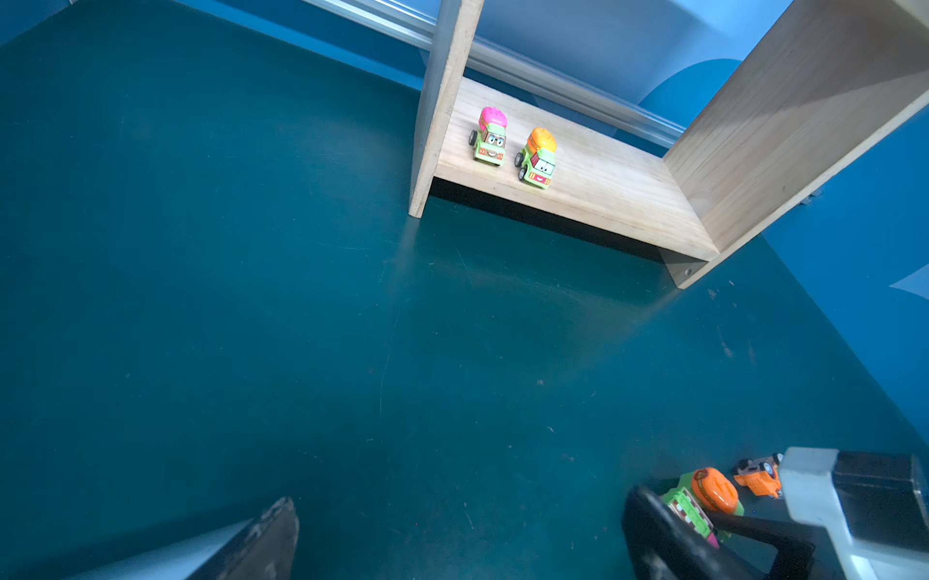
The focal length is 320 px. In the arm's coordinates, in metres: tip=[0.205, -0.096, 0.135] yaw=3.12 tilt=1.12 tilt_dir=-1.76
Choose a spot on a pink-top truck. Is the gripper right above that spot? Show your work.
Pink-top truck: at (490, 136)
Spot straight below the gripper: (381, 539)
Offset right in the image: about 0.047 m
Offset up in the image: about 0.292 m
Image right, in the arm's axes = (cos(yaw), sin(yaw)) = (cos(3.12), sin(3.12)) = (-1.000, 0.022)
Image up, in the arm's axes = (-sin(yaw), cos(yaw)) = (-0.022, -1.000)
Move = offset right * image right + offset up * image up = 0.047 * (-1.000, 0.022) + 0.292 * (-0.022, -1.000) = (-0.053, -0.291) m
Target = tip + move = (0.205, -0.096) + (-0.053, -0.291) = (0.152, -0.387) m
Distance to move = sqrt((-0.053)^2 + (-0.291)^2) = 0.296 m
Lined up (within 0.02 m)? 0.296 >= 0.02, so no
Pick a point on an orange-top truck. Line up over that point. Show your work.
Orange-top truck: at (537, 158)
Spot straight below the gripper: (381, 539)
Offset right in the image: about 0.095 m
Offset up in the image: about 0.282 m
Image right, in the arm's axes = (cos(yaw), sin(yaw)) = (cos(3.12), sin(3.12)) = (-1.000, 0.022)
Image up, in the arm's axes = (-sin(yaw), cos(yaw)) = (-0.022, -1.000)
Move = offset right * image right + offset up * image up = 0.095 * (-1.000, 0.022) + 0.282 * (-0.022, -1.000) = (-0.101, -0.280) m
Target = tip + move = (0.205, -0.096) + (-0.101, -0.280) = (0.104, -0.376) m
Distance to move = sqrt((-0.101)^2 + (-0.280)^2) = 0.298 m
Already lined up (within 0.02 m)? 0.298 >= 0.02, so no
